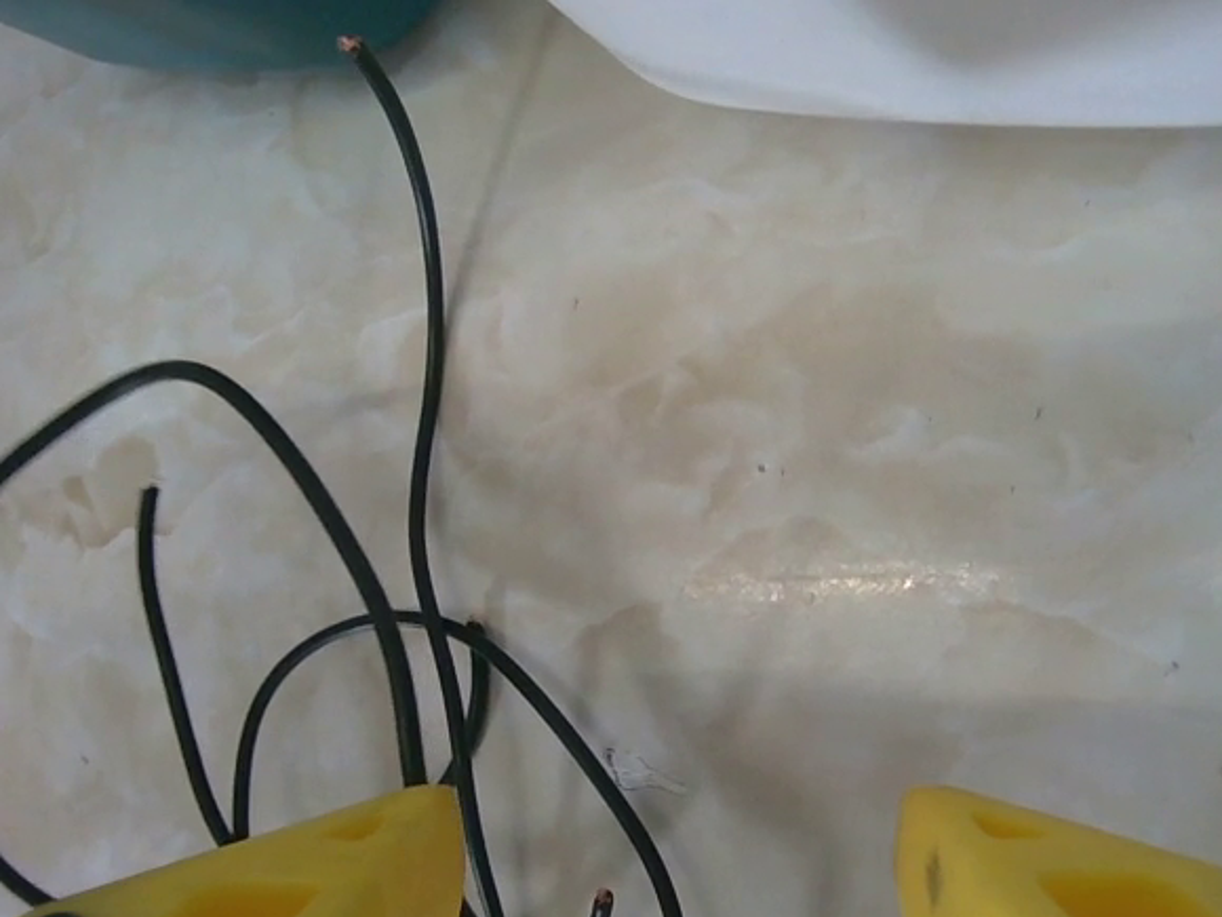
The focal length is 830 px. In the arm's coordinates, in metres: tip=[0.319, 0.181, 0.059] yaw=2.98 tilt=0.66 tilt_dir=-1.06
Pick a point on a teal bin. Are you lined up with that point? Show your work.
Teal bin: pixel (138, 32)
Going straight down, the gripper lands at: (805, 742)
Offset right in the picture ≈ -0.124 m
Offset up in the picture ≈ 0.136 m
Picture right, in the arm's axes = (cos(yaw), sin(yaw)) = (cos(2.98), sin(2.98)) = (-0.987, 0.161)
Picture up, in the arm's axes = (-sin(yaw), cos(yaw)) = (-0.161, -0.987)
Move = offset right × picture right + offset up × picture up = -0.124 × (-0.987, 0.161) + 0.136 × (-0.161, -0.987) = (0.100, -0.154) m
New position = tip + move = (0.319, 0.181) + (0.100, -0.154) = (0.419, 0.027) m
Length of the move = √(0.100² + (-0.154)²) = 0.184 m
Lined up (within 0.02 m)? 0.184 ≥ 0.02, so no
